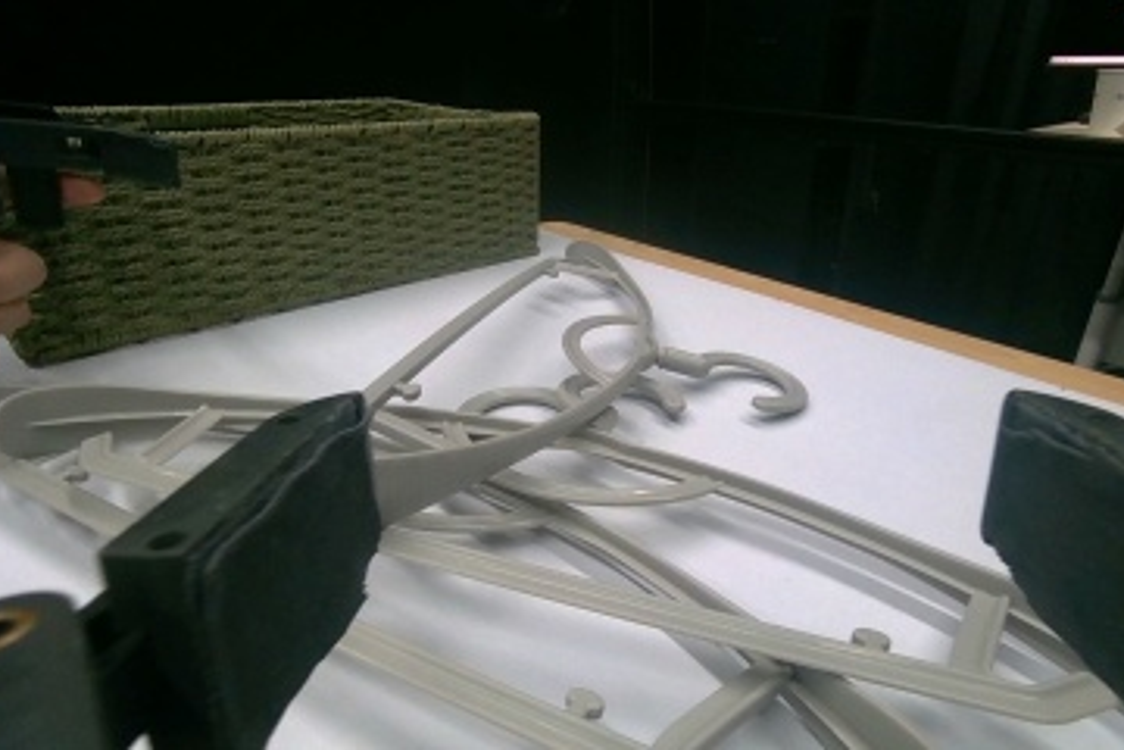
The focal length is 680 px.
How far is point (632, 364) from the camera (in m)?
0.360
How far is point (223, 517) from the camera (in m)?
0.062
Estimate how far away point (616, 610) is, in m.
0.193
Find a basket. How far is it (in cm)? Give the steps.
Pixel: (301, 204)
Edge pixels: (26, 239), (537, 175)
Span in the image = √((537 − 26)² + (239 − 175)²) = 515 px
Actual span ≈ 35.0 cm
Distance from the camera = focal length × actual span ÷ span in the image = 680 × 35.0 ÷ 515 = 46.2 cm
